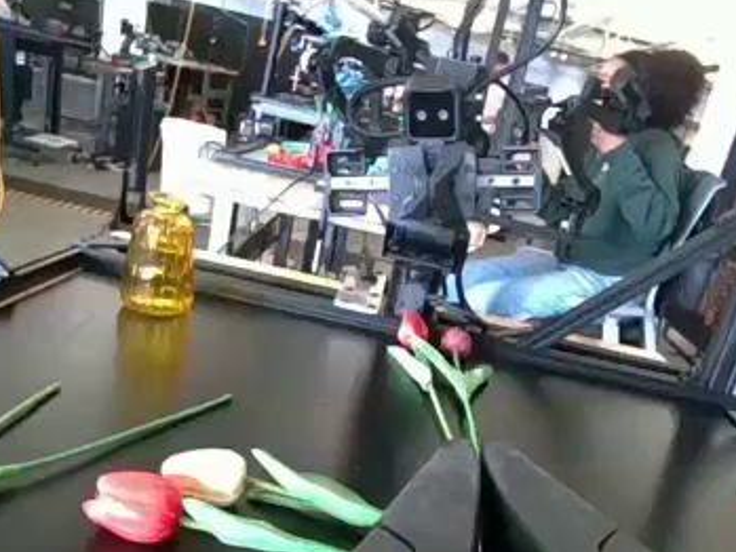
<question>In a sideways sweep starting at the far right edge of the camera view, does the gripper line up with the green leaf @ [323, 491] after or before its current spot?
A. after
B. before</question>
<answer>A</answer>
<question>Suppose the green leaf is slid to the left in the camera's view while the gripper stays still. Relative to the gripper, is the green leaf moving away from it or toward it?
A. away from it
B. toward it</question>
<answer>A</answer>
